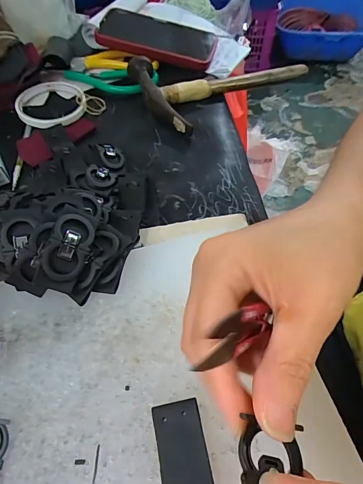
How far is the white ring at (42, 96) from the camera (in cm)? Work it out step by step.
Edge pixels: (15, 110), (86, 99)
True size ≈ 9.2 cm
Size in the image = sqrt((86 - 15)^2 + (110 - 99)^2) = 72 px
Focal length ≈ 340 px
Distance = focal length * true size / size in the image = 340 * 9.2 / 72 = 43.4 cm
